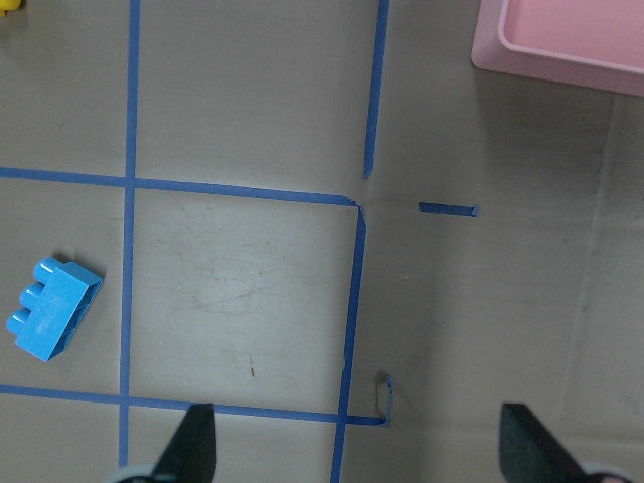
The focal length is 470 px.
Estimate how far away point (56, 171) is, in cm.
47.7
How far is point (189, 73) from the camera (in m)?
0.460
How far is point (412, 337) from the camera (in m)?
0.500
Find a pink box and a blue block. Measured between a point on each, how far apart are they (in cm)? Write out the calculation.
Pink box: pixel (580, 42), depth: about 45.0 cm
Blue block: pixel (56, 302), depth: about 46.7 cm
Difference in the image plane: about 57.6 cm
Depth difference = 46.7 - 45.0 = 1.7 cm
Distance = sqrt(difference in the image plane^2 + depth difference^2) = sqrt(57.6^2 + 1.7^2) = 57.6 cm
